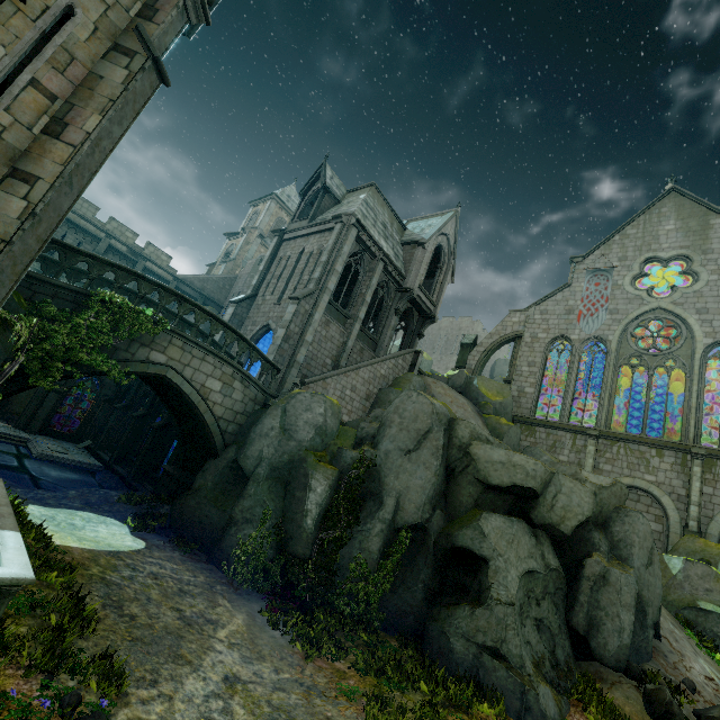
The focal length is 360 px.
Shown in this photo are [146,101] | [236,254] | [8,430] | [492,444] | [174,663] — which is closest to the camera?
[174,663]

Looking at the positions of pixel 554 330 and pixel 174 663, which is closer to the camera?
pixel 174 663

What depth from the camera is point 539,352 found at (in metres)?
27.9

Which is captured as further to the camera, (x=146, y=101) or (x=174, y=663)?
(x=146, y=101)

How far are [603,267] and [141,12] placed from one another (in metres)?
31.0

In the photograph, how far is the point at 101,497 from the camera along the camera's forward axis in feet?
47.8

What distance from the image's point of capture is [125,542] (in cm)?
1135

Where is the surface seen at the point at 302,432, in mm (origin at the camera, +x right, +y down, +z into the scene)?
(-2204, 2760, 13695)

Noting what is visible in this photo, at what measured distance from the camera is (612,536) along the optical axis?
1234 cm

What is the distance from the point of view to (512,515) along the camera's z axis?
12.4 metres

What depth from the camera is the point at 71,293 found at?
10188 millimetres

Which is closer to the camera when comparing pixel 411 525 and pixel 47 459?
pixel 411 525

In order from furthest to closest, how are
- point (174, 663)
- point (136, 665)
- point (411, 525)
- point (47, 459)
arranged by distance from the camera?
point (47, 459), point (411, 525), point (174, 663), point (136, 665)

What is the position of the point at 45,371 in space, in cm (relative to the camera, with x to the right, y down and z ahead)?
(-854, 32, 977)

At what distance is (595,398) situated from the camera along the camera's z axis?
40.3 m

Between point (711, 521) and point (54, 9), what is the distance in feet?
101

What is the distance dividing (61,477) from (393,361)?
59.6 ft

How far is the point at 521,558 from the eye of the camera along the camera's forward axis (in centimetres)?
1090

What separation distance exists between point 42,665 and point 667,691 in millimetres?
13864

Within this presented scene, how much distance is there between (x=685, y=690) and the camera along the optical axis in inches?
375

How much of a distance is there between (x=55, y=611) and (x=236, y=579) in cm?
589

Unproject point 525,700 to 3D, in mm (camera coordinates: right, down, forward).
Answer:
(3860, 7917, 8375)

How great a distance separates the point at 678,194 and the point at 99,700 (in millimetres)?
39417
